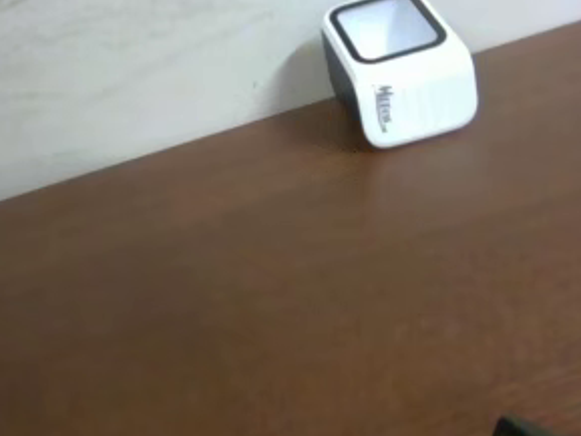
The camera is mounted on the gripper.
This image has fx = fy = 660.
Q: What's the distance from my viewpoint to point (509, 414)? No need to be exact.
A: It's about 12 in away.
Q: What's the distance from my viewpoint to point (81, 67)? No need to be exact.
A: It's about 23 in away.
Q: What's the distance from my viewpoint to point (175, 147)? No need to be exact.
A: It's about 25 in away.
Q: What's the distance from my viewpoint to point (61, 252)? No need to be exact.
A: It's about 20 in away.
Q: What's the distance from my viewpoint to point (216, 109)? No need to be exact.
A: It's about 25 in away.
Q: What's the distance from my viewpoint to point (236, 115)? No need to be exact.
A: It's about 25 in away.
